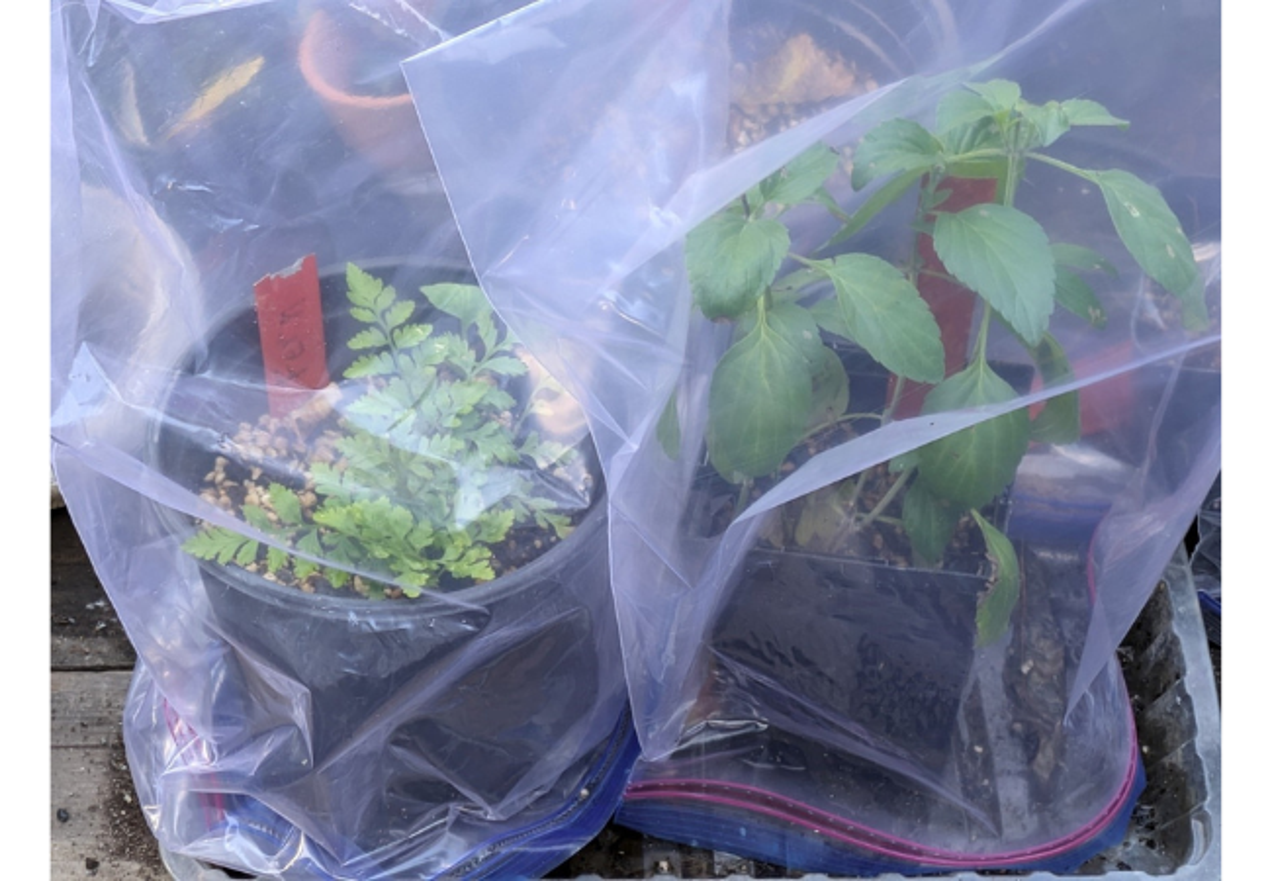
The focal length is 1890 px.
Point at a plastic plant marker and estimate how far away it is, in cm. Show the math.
Location: (946, 292)
Edge pixels: (916, 414), (969, 179)
Span in the image = sqrt((969 - 916)^2 + (414 - 179)^2) = 241 px
Real span: about 8.3 cm
Distance = focal length * real span / span in the image = 1890 * 8.3 / 241 = 65.1 cm
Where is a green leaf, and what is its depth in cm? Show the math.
Location: (758, 402)
Edge pixels: (736, 480), (775, 310)
Span in the image = sqrt((775 - 736)^2 + (480 - 310)^2) = 174 px
Real span: about 5.8 cm
Distance = focal length * real span / span in the image = 1890 * 5.8 / 174 = 63.0 cm
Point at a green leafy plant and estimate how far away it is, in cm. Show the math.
Location: (905, 327)
Edge pixels: (736, 508), (1120, 120)
Span in the image = sqrt((1120 - 736)^2 + (508 - 120)^2) = 546 px
Real span: about 17.5 cm
Distance = focal length * real span / span in the image = 1890 * 17.5 / 546 = 60.6 cm
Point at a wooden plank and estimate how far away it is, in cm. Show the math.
Location: (81, 607)
Edge pixels: (53, 511), (98, 668)
Span in the image = sqrt((98 - 53)^2 + (668 - 511)^2) = 163 px
Real span: about 7.5 cm
Distance = focal length * real span / span in the image = 1890 * 7.5 / 163 = 87.0 cm
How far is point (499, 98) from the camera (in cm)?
59.6
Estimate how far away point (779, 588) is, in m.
0.70
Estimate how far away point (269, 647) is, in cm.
66.7
